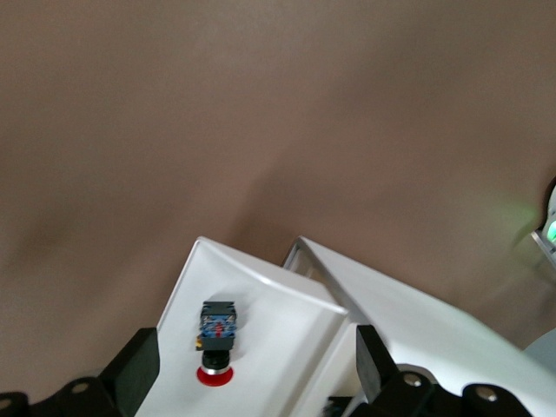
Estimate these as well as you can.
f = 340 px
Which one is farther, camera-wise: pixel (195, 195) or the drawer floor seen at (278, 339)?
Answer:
pixel (195, 195)
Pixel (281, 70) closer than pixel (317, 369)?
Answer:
no
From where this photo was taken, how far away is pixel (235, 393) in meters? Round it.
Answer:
approx. 0.37 m
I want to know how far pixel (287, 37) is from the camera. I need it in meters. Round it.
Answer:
approx. 0.45 m
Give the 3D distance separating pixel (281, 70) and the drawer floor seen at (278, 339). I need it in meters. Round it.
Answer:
approx. 0.34 m
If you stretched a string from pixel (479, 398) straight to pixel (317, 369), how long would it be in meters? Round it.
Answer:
approx. 0.25 m
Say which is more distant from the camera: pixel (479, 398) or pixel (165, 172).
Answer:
pixel (165, 172)
